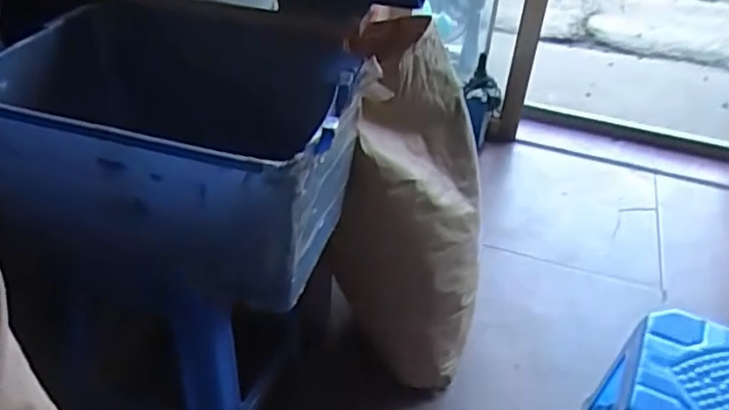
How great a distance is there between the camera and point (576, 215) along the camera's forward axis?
1.949 m

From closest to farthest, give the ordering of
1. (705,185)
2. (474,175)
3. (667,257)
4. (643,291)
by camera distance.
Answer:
(474,175) → (643,291) → (667,257) → (705,185)

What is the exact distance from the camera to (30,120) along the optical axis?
0.786 m

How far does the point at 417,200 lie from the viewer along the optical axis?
1.185 m

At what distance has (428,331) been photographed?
132.3cm

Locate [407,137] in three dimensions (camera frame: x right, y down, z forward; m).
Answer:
(0.082, -0.129, 1.240)

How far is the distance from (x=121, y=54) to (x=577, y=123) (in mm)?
1643

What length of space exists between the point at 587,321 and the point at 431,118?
2.264 ft

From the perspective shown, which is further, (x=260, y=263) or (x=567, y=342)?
(x=567, y=342)

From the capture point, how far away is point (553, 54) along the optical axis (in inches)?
109.23

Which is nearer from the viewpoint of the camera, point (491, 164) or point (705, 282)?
point (705, 282)

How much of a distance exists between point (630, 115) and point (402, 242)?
173.3 cm

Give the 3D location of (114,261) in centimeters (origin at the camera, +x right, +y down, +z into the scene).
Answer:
(-39.0, 8.8, 101.4)

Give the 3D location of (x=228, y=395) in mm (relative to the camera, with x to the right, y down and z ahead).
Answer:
(-233, 326, 1103)

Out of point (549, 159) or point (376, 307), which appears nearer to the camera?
point (376, 307)

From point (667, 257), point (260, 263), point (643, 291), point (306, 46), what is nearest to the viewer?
point (260, 263)

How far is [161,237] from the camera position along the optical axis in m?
0.917

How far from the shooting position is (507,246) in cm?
189.0

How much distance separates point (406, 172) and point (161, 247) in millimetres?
460

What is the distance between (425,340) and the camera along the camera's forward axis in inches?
52.69

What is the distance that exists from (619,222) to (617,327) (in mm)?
544

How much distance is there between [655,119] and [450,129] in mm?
1714

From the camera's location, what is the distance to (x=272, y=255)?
86.3 centimetres
